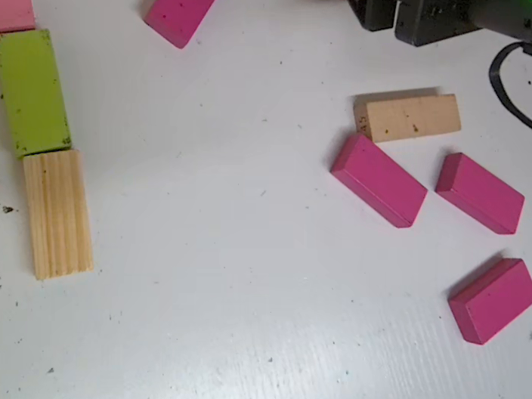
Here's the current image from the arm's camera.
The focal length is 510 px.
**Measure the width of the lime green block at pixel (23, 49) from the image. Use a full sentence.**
Width-wise, the lime green block at pixel (23, 49) comes in at 2.9 centimeters.

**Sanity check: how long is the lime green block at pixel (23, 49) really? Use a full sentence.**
Physically, the lime green block at pixel (23, 49) is about 6.0 centimeters in length.

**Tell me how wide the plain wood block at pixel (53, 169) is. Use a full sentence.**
From the image, the width of the plain wood block at pixel (53, 169) is estimated at 2.9 centimeters.

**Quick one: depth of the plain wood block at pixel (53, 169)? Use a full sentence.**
The camera sees the plain wood block at pixel (53, 169) at a depth of 25.9 centimeters.

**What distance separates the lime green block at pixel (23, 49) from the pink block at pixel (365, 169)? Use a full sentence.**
The direct distance between the lime green block at pixel (23, 49) and the pink block at pixel (365, 169) works out to 21.1 centimeters.

